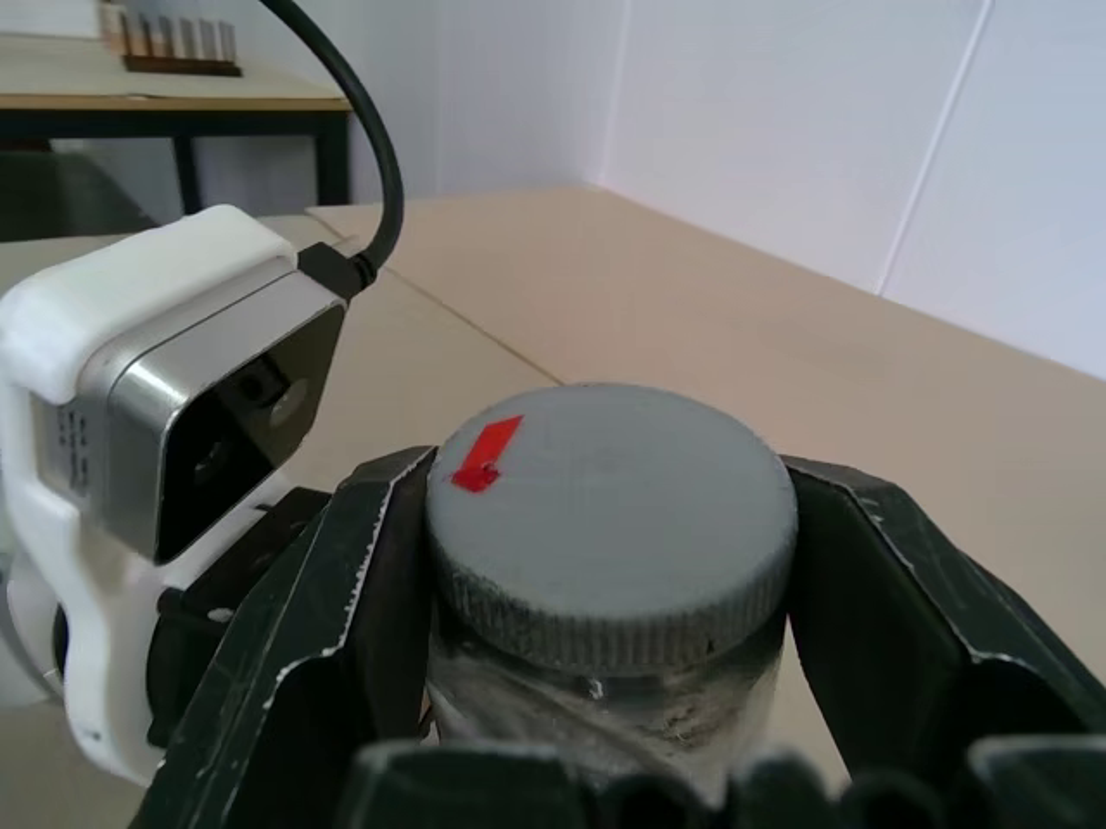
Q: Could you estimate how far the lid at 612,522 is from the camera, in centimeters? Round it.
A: The camera is 8 centimeters from the lid at 612,522.
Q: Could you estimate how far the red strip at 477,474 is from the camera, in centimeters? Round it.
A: The camera is 9 centimeters from the red strip at 477,474.
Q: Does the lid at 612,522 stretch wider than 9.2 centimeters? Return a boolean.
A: False
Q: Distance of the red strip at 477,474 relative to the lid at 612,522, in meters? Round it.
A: That's roughly 0.02 meters.
